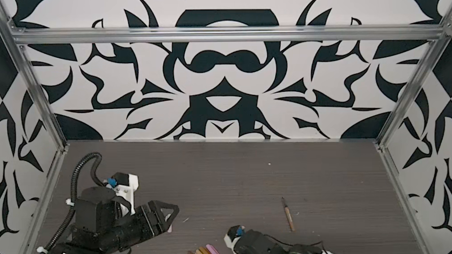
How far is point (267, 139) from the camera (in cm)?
128.1
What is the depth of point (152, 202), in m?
0.66
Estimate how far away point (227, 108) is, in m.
1.18
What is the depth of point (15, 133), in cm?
100.0
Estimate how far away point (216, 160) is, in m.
1.22
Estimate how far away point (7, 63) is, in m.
0.98
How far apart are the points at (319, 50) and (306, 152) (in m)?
0.36
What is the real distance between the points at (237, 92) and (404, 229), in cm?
66.2
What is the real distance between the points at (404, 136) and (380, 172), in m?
0.14
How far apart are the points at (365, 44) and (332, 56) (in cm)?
9.3
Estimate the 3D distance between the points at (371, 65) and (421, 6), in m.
0.19
